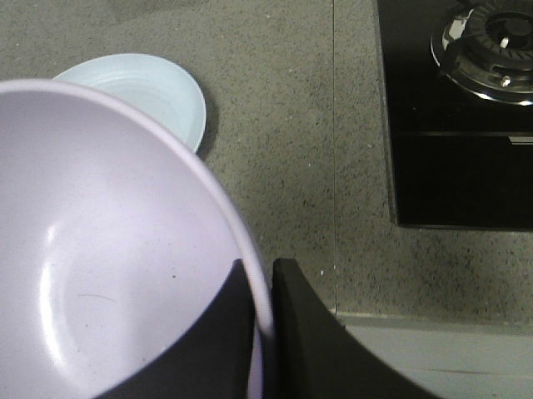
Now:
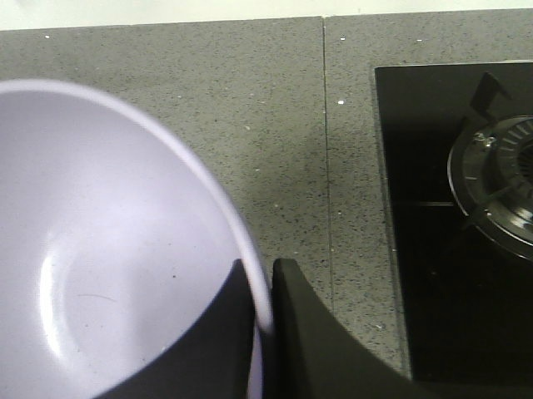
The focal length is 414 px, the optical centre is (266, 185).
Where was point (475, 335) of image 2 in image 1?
[444, 147]
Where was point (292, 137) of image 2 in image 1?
[304, 23]
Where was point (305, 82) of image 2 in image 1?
out of view
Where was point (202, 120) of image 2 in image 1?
[229, 12]
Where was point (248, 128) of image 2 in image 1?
[267, 17]
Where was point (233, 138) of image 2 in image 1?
[255, 24]
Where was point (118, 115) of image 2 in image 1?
moved
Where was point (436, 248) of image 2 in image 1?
[418, 94]
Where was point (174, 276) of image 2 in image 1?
moved
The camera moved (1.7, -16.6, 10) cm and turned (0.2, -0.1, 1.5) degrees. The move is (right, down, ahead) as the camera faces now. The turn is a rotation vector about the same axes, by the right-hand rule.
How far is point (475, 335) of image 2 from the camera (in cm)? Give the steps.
Match in image 1: (444, 147)
Lens distortion: small
Corrected for the turn = (444, 147) rotated by (-0.2, 0.1, -1.5) degrees = (444, 144)
Disparity in y = 144 - 335 = -191 px
Pixels from centre = 144 - 185 = -41 px
Depth = (focal length · move down - pixels from centre · move ahead) / disparity = (414 · (-16.6) - (-41) · 10) / (-191) = (-6872.4 - (-410)) / (-191) = -6462.4 / (-191) = 33.8 cm
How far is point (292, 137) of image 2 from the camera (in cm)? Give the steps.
Match in image 1: (304, 23)
Lens distortion: small
Corrected for the turn = (304, 23) rotated by (-0.2, 0.1, -1.5) degrees = (300, 24)
Disparity in y = 24 - 137 = -113 px
Pixels from centre = 24 - 185 = -161 px
Depth = (focal length · move down - pixels from centre · move ahead) / disparity = (414 · (-16.6) - (-161) · 10) / (-113) = (-6872.4 - (-1610)) / (-113) = -5262.4 / (-113) = 46.6 cm
